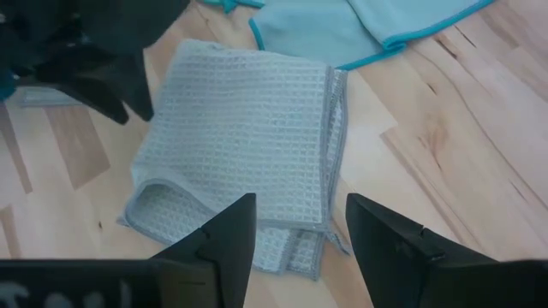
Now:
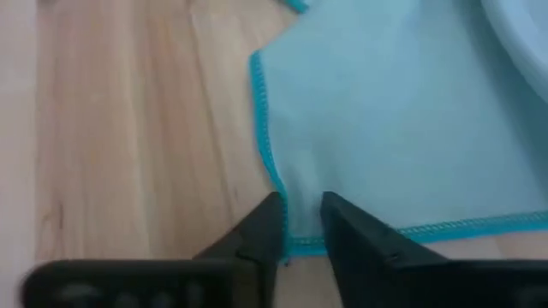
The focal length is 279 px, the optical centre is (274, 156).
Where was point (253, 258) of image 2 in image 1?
on the gripper
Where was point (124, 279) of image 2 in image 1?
on the gripper
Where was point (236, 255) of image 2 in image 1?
on the gripper
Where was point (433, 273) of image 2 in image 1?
on the gripper
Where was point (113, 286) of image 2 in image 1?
on the gripper
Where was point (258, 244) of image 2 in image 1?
on the gripper
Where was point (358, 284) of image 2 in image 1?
on the gripper
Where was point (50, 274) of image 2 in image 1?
on the gripper
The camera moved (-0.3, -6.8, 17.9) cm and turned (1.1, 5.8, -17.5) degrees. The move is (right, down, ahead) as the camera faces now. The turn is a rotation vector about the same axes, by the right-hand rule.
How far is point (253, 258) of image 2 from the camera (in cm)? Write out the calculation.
In image 1: it moves with the camera, so can't triangulate
Depth ≈ 5.9 cm
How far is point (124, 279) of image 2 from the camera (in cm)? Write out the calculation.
In image 1: it moves with the camera, so can't triangulate
Depth ≈ 3.6 cm
